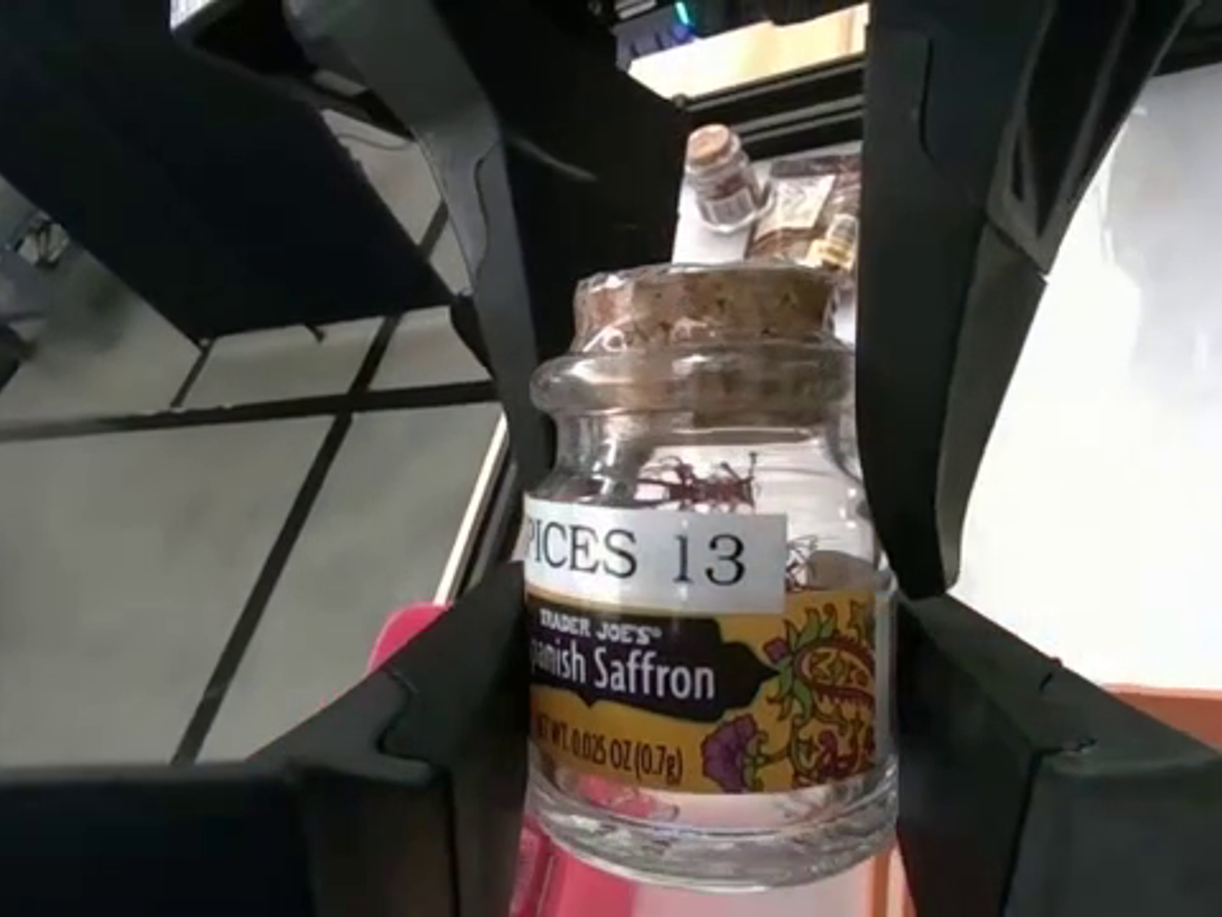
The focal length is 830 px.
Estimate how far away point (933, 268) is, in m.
0.075
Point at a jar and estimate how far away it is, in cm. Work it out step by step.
Pixel: (721, 177)
Endpoints: (695, 130), (744, 228)
Apparent size = √((744 - 695)² + (228 - 130)²) = 110 px
Actual size ≈ 6.7 cm
Distance = focal length · actual size / apparent size = 830 · 6.7 / 110 = 50.6 cm
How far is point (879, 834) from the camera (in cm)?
7.9
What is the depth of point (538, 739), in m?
0.085
